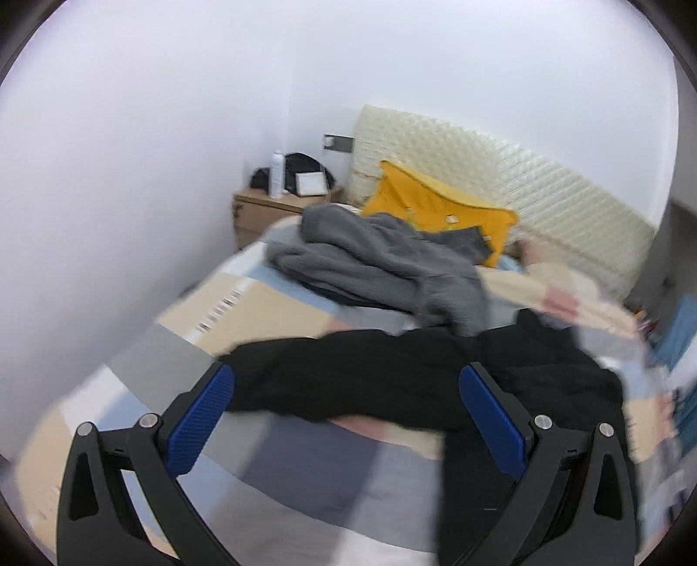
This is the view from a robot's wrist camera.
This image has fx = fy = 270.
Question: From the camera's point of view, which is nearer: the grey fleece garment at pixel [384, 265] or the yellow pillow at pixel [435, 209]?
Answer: grey fleece garment

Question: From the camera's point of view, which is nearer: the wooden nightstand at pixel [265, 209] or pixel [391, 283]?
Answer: pixel [391, 283]

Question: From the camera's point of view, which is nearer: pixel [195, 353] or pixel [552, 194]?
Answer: pixel [195, 353]

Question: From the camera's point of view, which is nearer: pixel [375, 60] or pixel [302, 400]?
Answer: pixel [302, 400]

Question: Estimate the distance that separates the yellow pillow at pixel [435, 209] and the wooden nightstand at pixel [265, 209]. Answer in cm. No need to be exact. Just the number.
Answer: 73

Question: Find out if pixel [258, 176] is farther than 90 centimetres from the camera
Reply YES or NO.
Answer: YES

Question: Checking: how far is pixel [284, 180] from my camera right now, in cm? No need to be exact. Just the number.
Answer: 122

